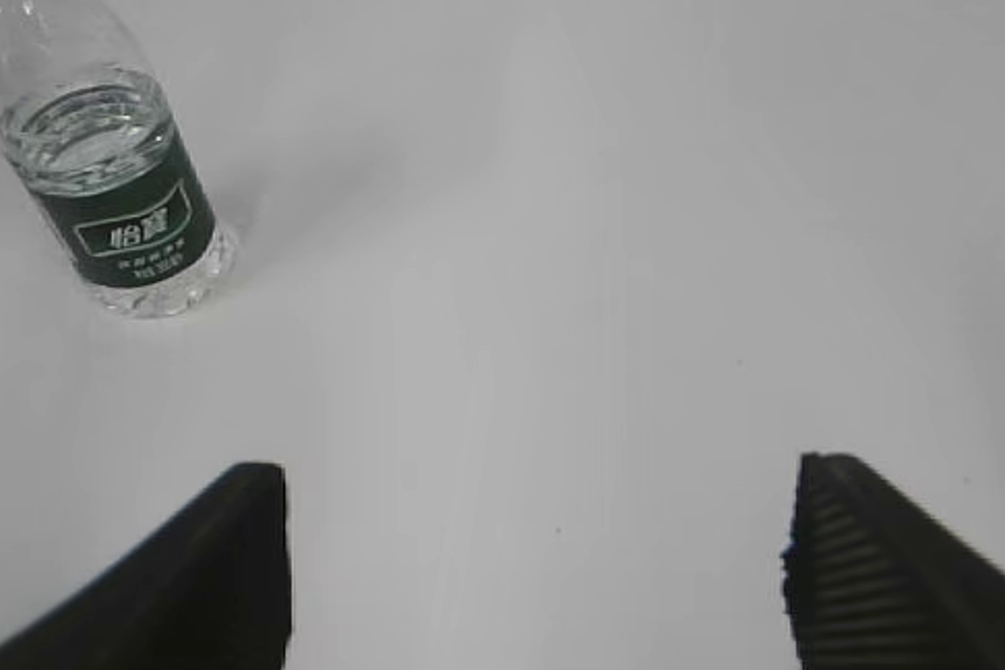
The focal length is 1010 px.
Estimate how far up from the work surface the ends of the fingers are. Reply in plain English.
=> The tips are 22.6cm up.
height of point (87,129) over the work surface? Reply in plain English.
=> Its height is 9.5cm.
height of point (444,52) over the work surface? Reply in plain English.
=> It's 0.0cm up.
